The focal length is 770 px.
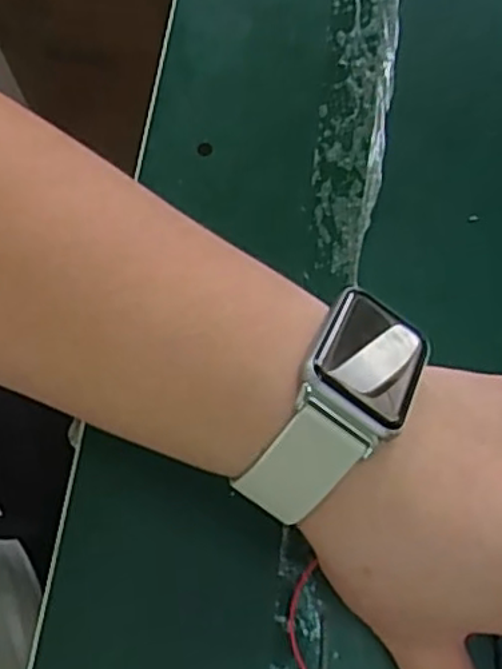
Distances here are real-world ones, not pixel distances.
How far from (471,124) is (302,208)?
82 millimetres

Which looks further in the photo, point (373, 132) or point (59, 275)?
point (373, 132)

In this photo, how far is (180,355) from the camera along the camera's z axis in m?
0.21

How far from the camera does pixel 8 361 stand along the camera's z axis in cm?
22.7

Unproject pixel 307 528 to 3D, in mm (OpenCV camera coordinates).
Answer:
(16, 54, 219)

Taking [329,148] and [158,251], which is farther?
[329,148]

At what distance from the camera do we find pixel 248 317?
0.21 metres

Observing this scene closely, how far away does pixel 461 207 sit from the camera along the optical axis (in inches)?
12.37

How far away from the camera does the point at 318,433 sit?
205 millimetres

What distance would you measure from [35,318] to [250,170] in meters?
0.14

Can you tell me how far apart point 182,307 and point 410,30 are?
8.03 inches

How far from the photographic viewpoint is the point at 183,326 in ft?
0.69

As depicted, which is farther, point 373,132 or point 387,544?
point 373,132

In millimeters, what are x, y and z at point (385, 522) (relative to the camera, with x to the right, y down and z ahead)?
(36, 50, 209)

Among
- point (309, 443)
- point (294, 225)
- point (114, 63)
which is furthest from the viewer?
point (114, 63)

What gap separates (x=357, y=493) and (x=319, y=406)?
0.03m

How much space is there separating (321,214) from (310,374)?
0.418 ft

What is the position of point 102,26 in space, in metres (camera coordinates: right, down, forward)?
(-0.143, -0.295, 0.714)

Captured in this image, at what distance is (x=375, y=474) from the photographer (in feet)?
0.69

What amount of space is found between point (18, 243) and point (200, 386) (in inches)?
2.59

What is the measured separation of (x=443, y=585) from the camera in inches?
8.50

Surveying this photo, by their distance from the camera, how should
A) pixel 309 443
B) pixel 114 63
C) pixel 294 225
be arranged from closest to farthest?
1. pixel 309 443
2. pixel 294 225
3. pixel 114 63

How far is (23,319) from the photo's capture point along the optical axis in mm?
216
